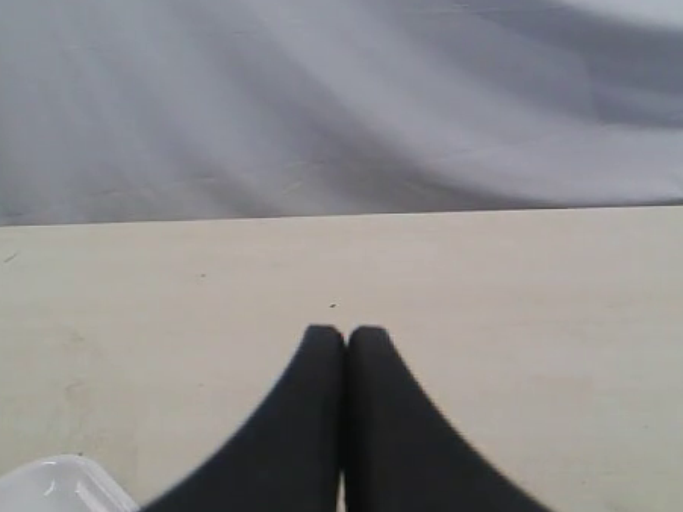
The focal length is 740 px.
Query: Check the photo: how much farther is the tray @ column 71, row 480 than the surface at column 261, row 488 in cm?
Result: 33.8 cm
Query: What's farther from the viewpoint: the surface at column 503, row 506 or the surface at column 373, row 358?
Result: the surface at column 373, row 358
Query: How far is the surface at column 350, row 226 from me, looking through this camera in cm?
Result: 69.4 cm
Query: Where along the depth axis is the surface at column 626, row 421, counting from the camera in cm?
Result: 44.6 cm
